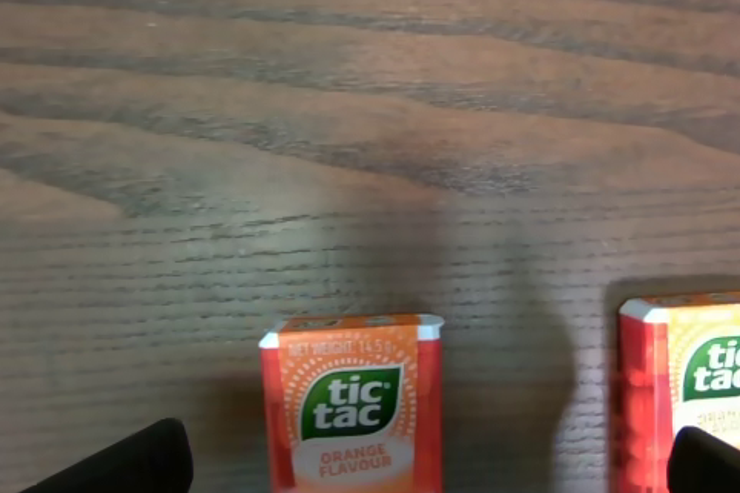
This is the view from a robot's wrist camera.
TCP approach distance the orange box at pixel (x=349, y=364) ... 0.6 inches
left-right and up-down from the gripper's centerline to the orange box at pixel (x=349, y=364) ... left 0.6 inches; up 0.4 inches
